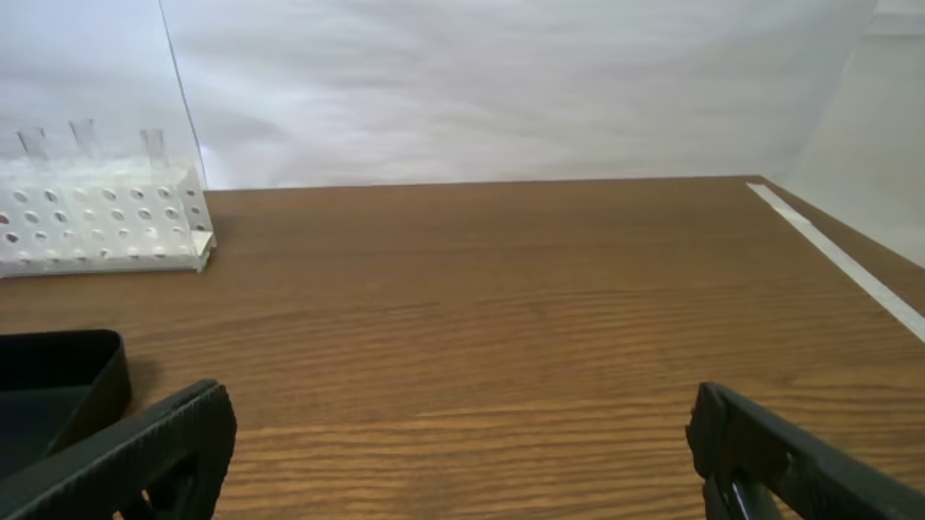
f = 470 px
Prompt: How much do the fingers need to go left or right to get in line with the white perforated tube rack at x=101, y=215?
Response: Left by 33.4 centimeters

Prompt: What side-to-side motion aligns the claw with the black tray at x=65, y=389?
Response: Left by 27.4 centimeters

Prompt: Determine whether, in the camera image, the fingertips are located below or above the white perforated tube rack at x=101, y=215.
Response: Below

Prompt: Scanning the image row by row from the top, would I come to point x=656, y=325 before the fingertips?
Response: Yes

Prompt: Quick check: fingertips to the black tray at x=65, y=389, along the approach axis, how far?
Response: 12.9 centimeters

